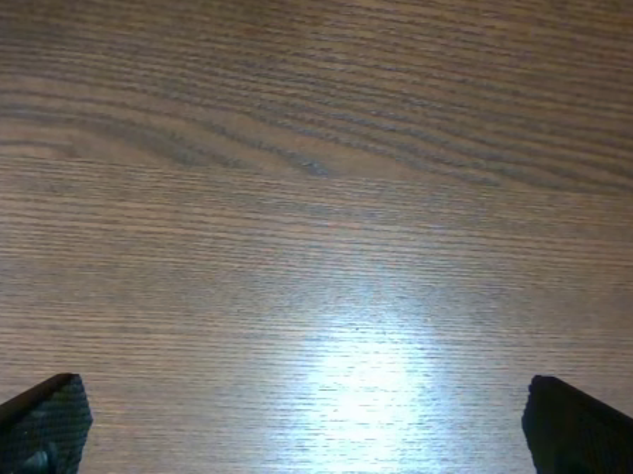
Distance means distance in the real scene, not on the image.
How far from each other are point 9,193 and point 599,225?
0.831 ft

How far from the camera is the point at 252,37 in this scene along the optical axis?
0.169 metres

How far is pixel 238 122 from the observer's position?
0.177 metres

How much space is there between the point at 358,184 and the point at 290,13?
0.071 meters

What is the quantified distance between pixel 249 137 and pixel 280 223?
0.123 ft

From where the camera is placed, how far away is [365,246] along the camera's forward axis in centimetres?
20.0

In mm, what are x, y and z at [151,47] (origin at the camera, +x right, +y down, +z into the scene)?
(-60, -70, 164)

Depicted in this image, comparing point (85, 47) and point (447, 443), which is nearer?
point (85, 47)

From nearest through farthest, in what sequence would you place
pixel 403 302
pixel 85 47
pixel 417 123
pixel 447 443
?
pixel 85 47, pixel 417 123, pixel 403 302, pixel 447 443

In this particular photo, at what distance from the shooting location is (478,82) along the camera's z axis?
187 mm

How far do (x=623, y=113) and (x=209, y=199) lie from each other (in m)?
0.182

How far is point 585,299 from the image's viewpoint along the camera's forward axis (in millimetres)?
225

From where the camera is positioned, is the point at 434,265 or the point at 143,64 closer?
the point at 143,64

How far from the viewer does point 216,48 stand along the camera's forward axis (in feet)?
0.552

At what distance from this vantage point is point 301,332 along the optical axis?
0.207m

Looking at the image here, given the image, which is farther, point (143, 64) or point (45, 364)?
point (45, 364)

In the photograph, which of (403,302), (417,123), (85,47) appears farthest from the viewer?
(403,302)

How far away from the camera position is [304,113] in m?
0.180

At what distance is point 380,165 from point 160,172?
0.089 m

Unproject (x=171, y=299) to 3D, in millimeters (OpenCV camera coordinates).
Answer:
(-62, 27, 193)

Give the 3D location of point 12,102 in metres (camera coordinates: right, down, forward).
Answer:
(-0.111, -0.049, 0.162)

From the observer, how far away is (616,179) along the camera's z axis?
21.0cm

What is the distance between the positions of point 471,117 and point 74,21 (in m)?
0.157
